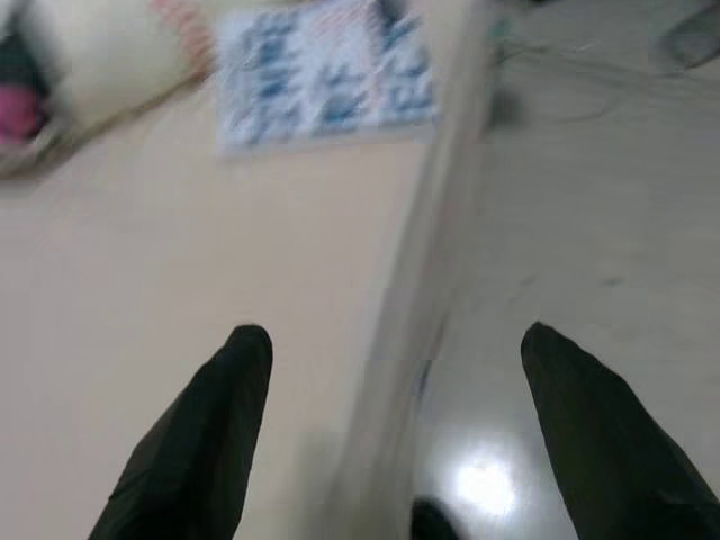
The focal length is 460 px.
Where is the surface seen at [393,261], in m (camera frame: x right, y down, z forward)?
(0.023, -0.006, 0.351)

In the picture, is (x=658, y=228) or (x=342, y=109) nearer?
(x=342, y=109)

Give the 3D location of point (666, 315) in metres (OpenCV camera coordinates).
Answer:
(0.523, 0.081, 0.776)

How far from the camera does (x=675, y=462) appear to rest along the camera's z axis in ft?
0.214

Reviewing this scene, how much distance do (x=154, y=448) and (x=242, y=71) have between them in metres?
0.391

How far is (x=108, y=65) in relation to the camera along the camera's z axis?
0.415 metres

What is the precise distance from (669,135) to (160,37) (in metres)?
0.845

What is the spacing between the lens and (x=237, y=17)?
1.360 ft

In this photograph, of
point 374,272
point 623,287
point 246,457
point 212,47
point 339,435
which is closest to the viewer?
point 246,457

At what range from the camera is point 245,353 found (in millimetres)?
94

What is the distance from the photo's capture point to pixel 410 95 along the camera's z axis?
14.67 inches

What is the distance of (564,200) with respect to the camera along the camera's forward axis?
821 mm

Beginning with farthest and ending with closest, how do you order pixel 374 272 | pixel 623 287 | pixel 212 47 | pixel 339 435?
pixel 623 287 → pixel 212 47 → pixel 374 272 → pixel 339 435

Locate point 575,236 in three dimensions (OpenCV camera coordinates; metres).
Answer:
(0.381, -0.057, 0.811)

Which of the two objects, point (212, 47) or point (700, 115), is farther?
point (700, 115)

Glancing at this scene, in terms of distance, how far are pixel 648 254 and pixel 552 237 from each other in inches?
6.48

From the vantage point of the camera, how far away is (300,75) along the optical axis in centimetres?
38.3

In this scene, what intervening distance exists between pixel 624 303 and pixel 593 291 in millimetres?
54

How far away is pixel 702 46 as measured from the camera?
872 millimetres

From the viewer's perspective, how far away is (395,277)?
0.355 m

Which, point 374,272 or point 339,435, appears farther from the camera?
point 374,272

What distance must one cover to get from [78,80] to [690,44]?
1042 millimetres

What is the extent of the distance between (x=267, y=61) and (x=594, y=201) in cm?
66.4
